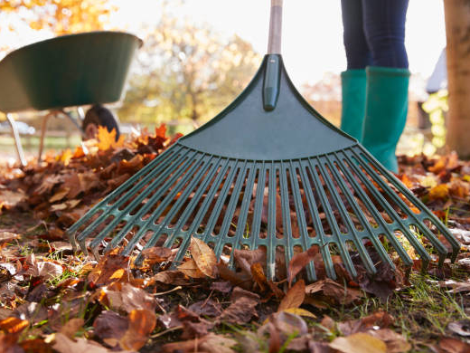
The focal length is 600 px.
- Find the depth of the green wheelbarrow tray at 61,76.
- 2.62 m
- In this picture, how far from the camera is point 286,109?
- 1.47 m
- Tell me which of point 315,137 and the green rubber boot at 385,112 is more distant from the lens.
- the green rubber boot at 385,112
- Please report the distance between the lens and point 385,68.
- 1.73 m
